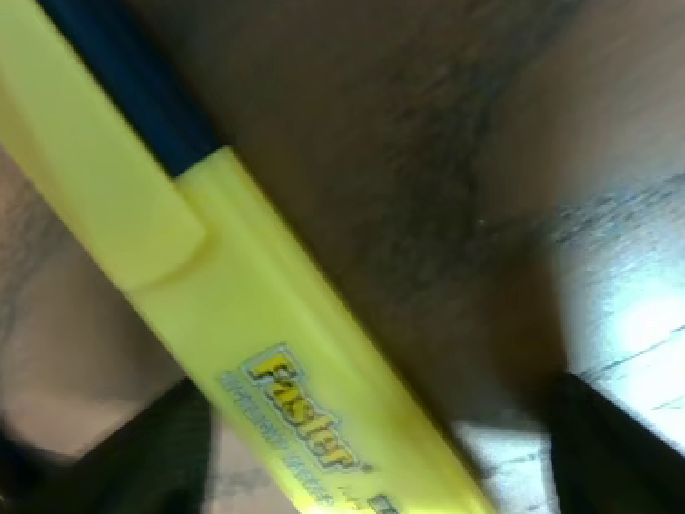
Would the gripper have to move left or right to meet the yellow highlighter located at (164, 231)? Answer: Left
